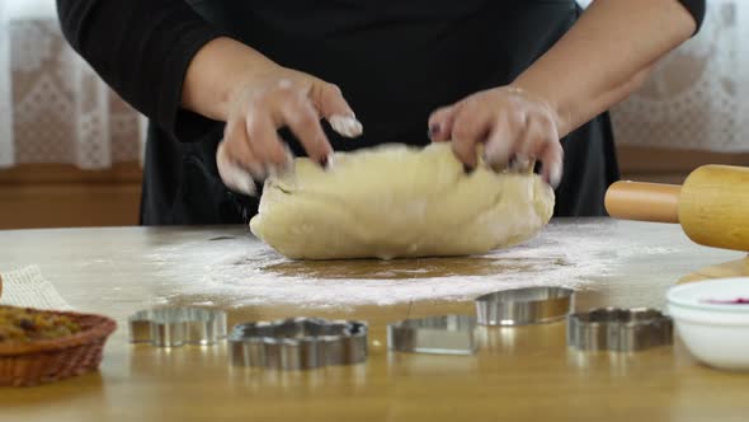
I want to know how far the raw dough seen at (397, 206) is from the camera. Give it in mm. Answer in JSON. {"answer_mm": 1362}
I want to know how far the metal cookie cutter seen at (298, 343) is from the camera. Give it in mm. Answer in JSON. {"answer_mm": 989}
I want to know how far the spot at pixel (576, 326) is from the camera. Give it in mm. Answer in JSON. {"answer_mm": 1017}
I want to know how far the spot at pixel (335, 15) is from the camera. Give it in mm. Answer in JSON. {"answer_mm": 1684}
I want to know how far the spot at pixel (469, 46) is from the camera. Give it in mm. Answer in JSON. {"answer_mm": 1705}
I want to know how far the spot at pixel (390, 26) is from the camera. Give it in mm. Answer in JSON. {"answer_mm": 1691}
